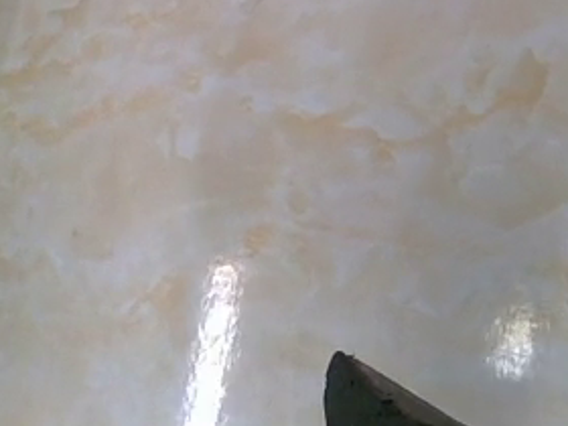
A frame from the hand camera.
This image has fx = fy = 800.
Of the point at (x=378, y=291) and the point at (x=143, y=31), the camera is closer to the point at (x=378, y=291).
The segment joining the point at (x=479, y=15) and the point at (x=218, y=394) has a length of 17.5 cm.
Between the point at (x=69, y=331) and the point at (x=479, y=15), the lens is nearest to the point at (x=479, y=15).
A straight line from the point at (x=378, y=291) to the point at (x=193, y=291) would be 7.9 cm long.
